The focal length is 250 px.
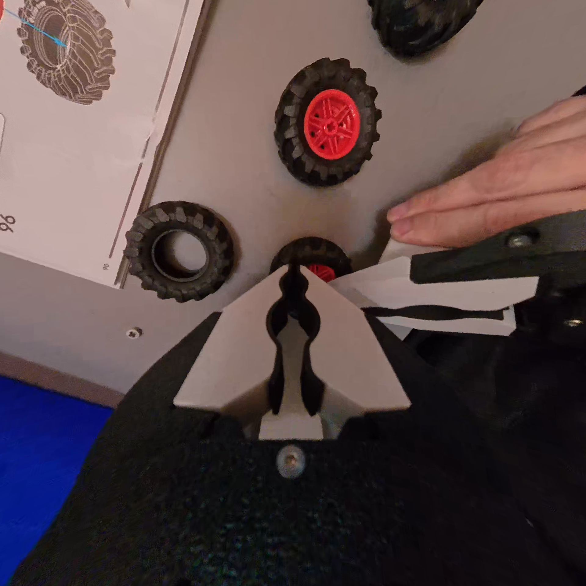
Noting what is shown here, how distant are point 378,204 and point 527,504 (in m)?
0.303

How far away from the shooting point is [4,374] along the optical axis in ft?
0.518

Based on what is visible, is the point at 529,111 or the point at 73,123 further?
the point at 529,111

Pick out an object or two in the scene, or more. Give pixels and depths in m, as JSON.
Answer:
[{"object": "empty tyre", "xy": [179, 250], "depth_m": 0.155}, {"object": "bench", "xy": [253, 158], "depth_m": 0.145}]

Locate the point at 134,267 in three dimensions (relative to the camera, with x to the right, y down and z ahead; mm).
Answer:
(-83, -14, 129)

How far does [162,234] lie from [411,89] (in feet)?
0.560

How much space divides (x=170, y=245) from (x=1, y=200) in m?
0.079

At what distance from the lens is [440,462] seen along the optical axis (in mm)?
53

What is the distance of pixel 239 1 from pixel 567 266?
0.178 m

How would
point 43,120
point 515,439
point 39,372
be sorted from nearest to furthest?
point 43,120 < point 39,372 < point 515,439

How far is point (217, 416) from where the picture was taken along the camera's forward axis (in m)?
0.063

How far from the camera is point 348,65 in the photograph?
118mm

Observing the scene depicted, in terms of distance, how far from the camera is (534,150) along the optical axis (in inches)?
3.78

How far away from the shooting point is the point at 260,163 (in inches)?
5.78

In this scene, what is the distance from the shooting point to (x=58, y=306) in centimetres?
15.0

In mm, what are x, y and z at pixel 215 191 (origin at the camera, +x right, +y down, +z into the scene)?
(-47, -61, 147)

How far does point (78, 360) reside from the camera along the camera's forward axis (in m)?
0.166

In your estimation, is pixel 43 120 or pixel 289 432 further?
pixel 289 432
